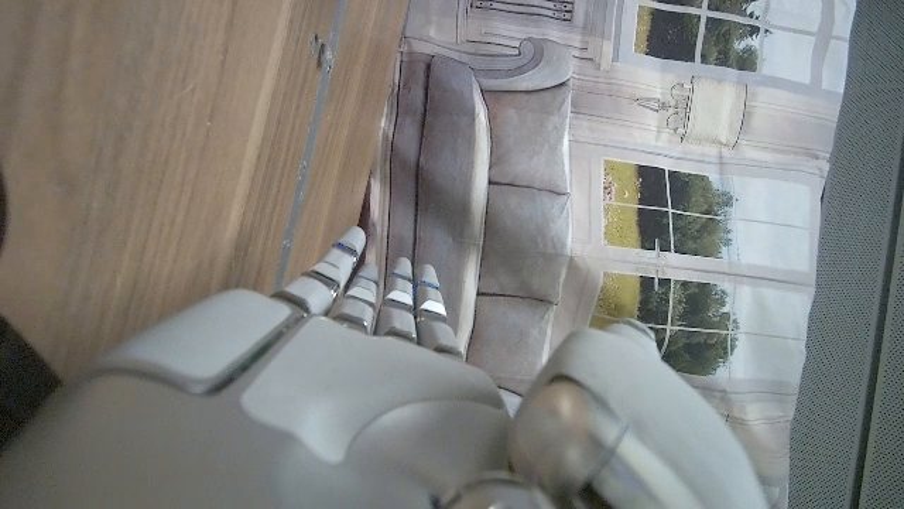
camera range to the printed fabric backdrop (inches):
23.9
